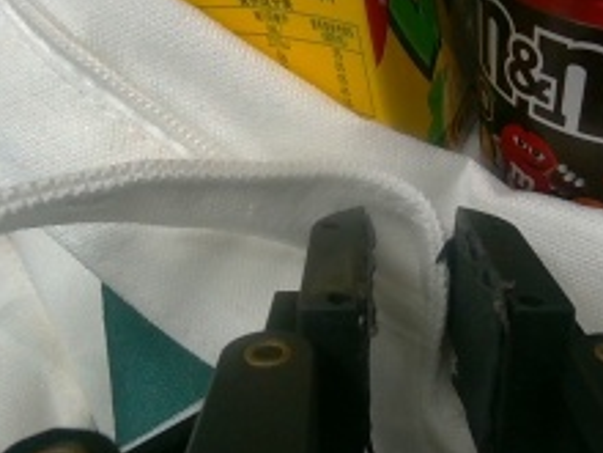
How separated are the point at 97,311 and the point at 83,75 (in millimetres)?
55

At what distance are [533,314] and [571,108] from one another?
0.150 feet

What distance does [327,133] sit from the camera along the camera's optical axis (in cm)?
11.1

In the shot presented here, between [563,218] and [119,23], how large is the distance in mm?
87

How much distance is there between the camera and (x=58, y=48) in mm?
117

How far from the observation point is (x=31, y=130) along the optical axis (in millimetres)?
107

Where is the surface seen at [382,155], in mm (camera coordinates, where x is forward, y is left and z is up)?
(111, -15, 13)

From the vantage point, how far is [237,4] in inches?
4.25

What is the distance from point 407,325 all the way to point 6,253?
0.123 m

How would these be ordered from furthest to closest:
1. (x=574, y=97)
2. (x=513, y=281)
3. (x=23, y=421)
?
1. (x=23, y=421)
2. (x=574, y=97)
3. (x=513, y=281)

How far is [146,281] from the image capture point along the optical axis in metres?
0.099

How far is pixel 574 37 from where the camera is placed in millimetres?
87

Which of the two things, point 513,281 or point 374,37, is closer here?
point 513,281

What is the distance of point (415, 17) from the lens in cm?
10.9

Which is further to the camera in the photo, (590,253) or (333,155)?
(333,155)

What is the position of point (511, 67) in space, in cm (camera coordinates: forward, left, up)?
(10.0, -3.6, 2.7)

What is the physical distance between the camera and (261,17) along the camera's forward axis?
0.107 metres

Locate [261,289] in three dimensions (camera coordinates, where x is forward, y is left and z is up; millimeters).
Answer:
(97, 6, -10)

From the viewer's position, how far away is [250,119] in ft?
0.369

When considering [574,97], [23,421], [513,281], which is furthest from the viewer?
[23,421]

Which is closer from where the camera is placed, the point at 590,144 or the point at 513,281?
the point at 513,281
